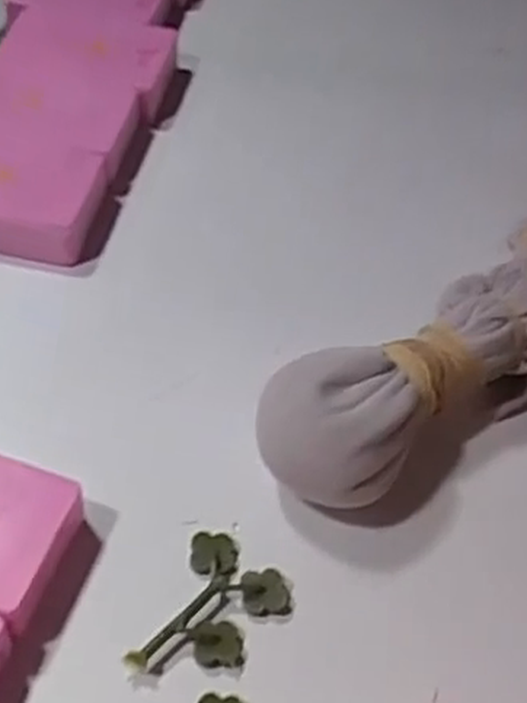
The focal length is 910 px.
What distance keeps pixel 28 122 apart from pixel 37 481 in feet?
0.539

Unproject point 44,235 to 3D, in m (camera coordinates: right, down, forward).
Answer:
(-0.079, -0.042, 0.326)

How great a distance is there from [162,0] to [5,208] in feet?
0.497

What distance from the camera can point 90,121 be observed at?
0.362 metres

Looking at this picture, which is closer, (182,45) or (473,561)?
(473,561)

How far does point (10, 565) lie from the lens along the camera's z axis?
0.235 m

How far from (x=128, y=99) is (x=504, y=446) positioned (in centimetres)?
20.1

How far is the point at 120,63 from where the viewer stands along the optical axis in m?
0.388

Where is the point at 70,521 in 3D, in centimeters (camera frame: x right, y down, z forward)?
(-5.4, 4.8, 24.9)

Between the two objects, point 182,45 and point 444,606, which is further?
point 182,45

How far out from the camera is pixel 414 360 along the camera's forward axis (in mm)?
276

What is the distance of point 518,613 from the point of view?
0.859 feet

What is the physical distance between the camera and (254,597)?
0.252 meters

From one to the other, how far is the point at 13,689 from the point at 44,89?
0.240m

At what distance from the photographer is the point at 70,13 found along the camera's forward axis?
407 millimetres

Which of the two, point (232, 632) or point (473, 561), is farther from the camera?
point (473, 561)

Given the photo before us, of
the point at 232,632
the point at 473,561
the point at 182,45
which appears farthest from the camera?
the point at 182,45

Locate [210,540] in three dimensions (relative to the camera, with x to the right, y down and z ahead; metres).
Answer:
(-0.016, 0.055, 0.261)

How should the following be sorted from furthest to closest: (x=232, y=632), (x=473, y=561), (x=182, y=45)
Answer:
(x=182, y=45) > (x=473, y=561) > (x=232, y=632)

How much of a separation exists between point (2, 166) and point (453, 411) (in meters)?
0.183

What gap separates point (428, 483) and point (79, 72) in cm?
22.5

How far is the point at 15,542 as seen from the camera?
24.0cm

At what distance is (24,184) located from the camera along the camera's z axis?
331mm
